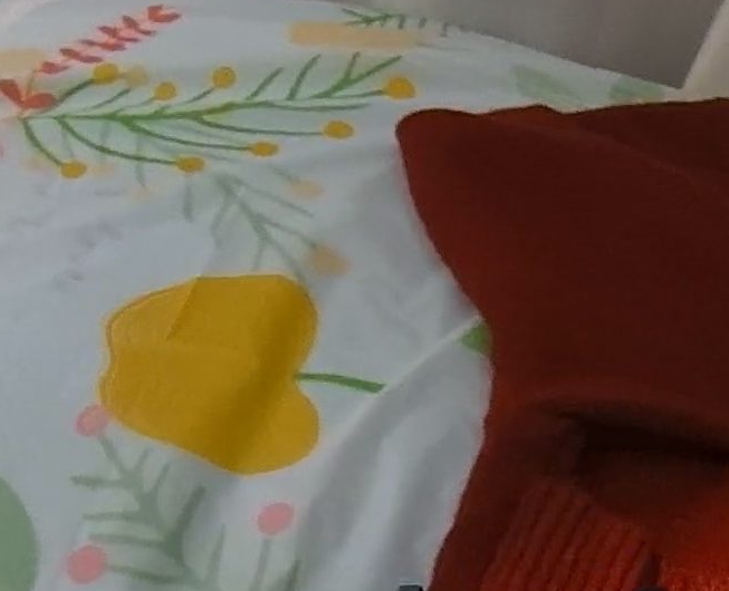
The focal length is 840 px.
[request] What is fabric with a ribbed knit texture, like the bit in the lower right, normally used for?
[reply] Ribbed knit is normally used for stretchy parts of clothing, such as cuffs, hems and collars.
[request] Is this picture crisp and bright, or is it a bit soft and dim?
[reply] It is a bit soft and dim, with fine detail smoothed away and muted light.
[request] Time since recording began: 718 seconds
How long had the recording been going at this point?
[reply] It had been going for 718 seconds.
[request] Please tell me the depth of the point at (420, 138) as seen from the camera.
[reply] Roughly 313 mm
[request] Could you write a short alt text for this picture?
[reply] A dark red garment or cloth with a ribbed section lies on white fabric printed with flowers and sprigs.
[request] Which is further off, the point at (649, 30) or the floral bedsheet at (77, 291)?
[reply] The point at (649, 30)
